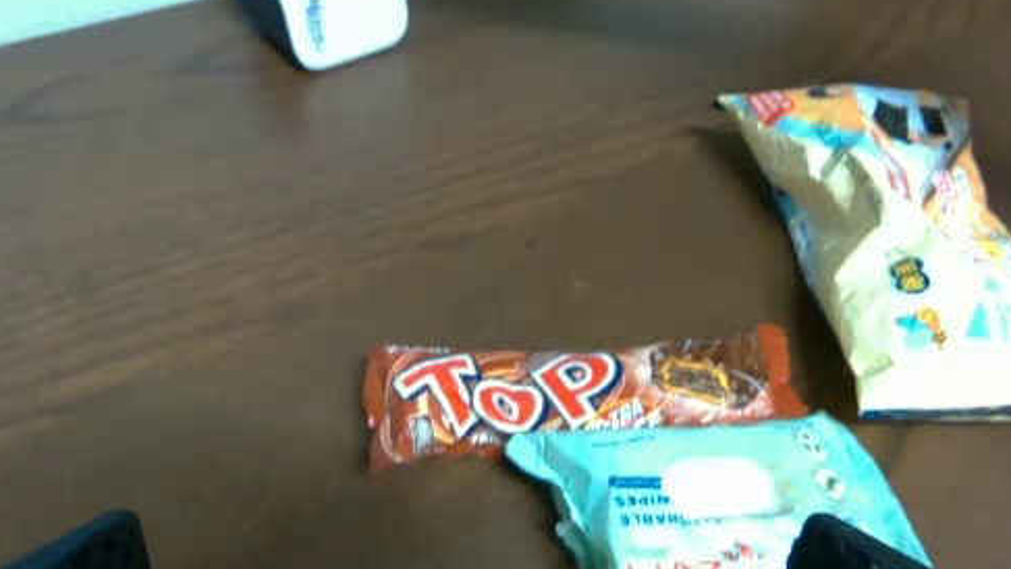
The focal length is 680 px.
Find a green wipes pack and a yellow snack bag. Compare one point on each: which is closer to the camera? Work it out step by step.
Green wipes pack: at (688, 501), depth: about 20.9 cm
Yellow snack bag: at (972, 343), depth: about 24.3 cm
Compare the depths: 20.9 < 24.3
Closer: green wipes pack
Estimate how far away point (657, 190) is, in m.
0.370
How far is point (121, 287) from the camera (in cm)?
31.2
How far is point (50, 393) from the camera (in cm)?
27.2
